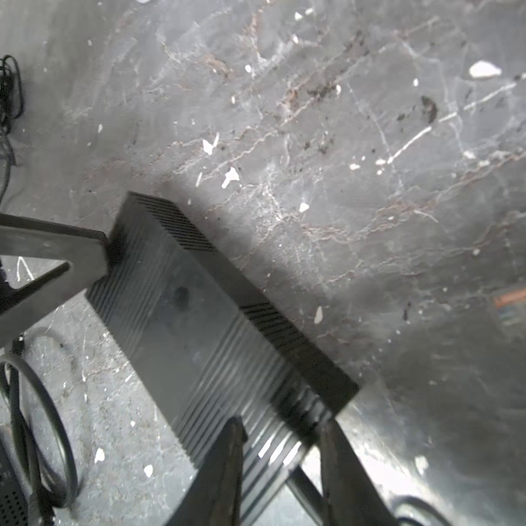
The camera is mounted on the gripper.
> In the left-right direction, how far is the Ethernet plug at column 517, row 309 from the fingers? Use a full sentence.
The left/right gap between the gripper fingers and the Ethernet plug measures 65 mm to the right.
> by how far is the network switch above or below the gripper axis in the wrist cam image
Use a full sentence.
In the gripper's own frame, the network switch's up/down displacement from the approach line is 13 mm up.
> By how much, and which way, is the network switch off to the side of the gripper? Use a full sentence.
The horizontal offset in the image from the tool tip to the network switch is 30 mm to the left.
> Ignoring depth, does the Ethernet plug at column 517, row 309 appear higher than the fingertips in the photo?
Yes.
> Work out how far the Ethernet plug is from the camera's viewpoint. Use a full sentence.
By my estimate, the Ethernet plug is 80 mm from the camera.
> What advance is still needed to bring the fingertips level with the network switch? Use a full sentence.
Moving straight along its axis, the tool tip reaches the level of the network switch after 38 mm.
